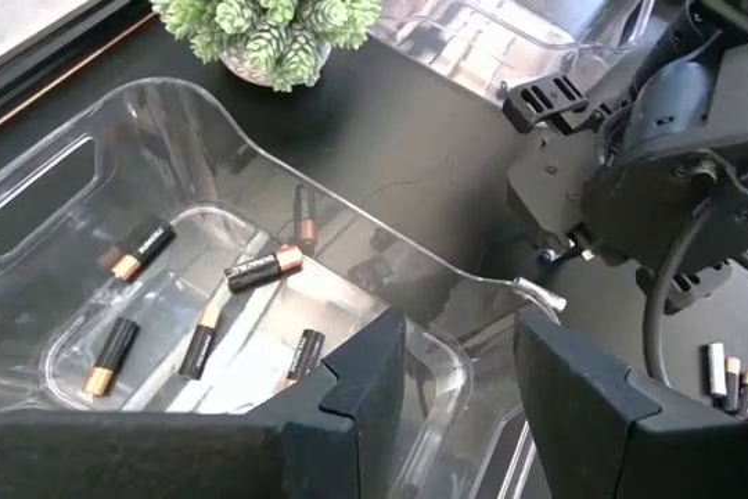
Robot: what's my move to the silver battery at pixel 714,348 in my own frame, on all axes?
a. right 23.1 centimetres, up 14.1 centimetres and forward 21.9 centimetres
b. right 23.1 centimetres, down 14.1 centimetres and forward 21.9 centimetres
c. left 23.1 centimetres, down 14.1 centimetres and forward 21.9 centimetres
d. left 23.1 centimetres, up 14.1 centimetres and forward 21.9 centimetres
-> b.
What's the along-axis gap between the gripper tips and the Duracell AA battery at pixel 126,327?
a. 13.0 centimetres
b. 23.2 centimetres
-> a.
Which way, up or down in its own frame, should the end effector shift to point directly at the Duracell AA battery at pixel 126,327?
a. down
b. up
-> a.
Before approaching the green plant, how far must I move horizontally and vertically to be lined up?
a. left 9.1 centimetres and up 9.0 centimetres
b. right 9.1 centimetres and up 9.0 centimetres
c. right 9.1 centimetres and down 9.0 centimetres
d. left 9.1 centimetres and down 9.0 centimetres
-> a.
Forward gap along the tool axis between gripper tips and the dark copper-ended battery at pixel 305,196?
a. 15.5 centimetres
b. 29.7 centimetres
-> a.
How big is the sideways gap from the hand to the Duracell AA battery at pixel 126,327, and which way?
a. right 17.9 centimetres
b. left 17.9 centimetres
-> b.
